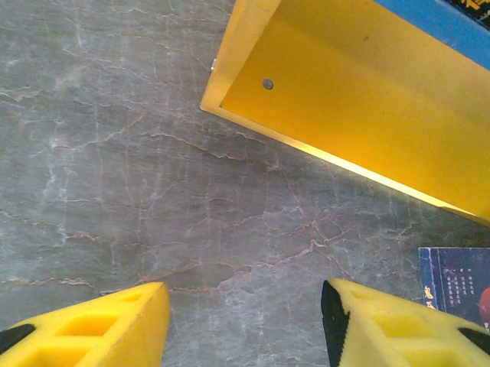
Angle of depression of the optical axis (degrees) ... 67°
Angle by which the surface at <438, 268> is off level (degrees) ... 15°
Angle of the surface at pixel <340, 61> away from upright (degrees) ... 90°
